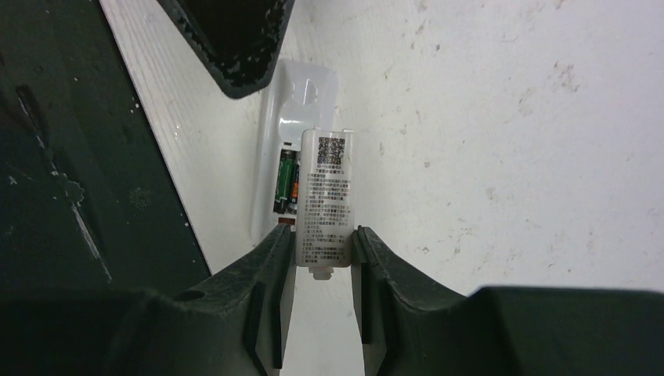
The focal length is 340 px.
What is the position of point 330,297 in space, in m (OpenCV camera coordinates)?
(0.001, 0.094, 0.290)

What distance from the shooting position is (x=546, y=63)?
0.301 m

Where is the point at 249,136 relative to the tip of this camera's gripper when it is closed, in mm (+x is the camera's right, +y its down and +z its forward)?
(-55, -55, 95)

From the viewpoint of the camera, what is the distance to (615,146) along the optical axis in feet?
1.132

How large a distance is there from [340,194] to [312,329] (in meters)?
0.196

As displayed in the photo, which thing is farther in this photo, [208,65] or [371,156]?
[371,156]

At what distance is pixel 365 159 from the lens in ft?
0.893

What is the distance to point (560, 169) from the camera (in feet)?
1.085

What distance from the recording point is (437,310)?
0.137ft

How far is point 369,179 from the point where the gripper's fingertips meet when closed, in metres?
0.135

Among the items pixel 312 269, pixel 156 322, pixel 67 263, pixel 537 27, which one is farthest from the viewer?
pixel 537 27

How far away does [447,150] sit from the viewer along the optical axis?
0.955ft

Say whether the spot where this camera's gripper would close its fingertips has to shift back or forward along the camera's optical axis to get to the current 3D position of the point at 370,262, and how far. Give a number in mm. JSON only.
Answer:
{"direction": "back", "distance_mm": 52}

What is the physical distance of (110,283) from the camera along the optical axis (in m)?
0.238

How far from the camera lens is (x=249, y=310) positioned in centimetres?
6.0

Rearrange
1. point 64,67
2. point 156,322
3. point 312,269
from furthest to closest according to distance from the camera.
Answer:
point 64,67 > point 312,269 > point 156,322

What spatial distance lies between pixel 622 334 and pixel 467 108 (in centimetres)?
28.4

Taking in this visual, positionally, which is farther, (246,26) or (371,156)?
(371,156)

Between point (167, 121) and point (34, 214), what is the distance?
102mm

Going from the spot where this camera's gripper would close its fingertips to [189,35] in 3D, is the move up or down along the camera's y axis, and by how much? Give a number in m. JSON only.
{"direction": "up", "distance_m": 0.052}

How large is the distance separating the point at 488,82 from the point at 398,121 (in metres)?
0.089

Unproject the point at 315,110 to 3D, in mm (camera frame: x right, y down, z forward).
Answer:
(-10, -53, 235)

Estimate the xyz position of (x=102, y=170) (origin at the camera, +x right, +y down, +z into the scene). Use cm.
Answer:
(-15.1, -1.1, 22.3)

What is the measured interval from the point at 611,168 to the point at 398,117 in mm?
254

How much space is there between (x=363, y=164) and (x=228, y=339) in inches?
9.06

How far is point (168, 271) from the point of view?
9.78 inches

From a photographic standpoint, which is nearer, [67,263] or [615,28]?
[67,263]
